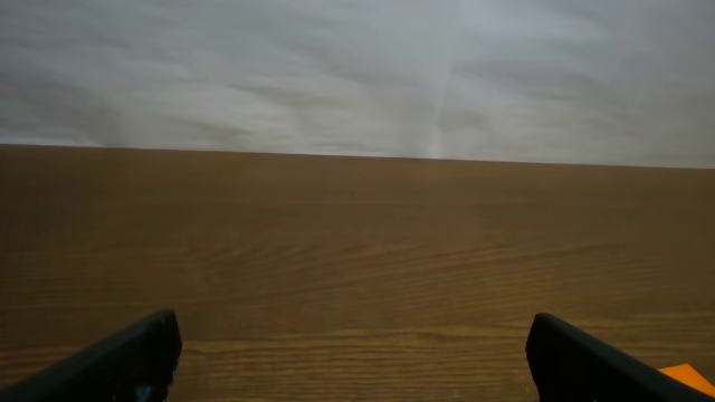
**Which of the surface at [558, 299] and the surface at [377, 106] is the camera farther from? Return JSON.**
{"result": "surface at [377, 106]"}

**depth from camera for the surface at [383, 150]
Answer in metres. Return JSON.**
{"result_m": 0.651}

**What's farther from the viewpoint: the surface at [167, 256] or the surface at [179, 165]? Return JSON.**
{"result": "surface at [179, 165]"}

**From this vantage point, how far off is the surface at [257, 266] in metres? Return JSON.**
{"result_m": 0.370}

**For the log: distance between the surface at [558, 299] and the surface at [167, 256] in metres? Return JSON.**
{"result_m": 0.405}

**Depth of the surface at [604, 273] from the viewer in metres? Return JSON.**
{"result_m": 0.421}

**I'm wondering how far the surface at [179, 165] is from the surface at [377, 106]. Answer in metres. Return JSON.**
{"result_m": 0.327}

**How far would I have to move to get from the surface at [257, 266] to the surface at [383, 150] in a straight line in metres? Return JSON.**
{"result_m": 0.358}

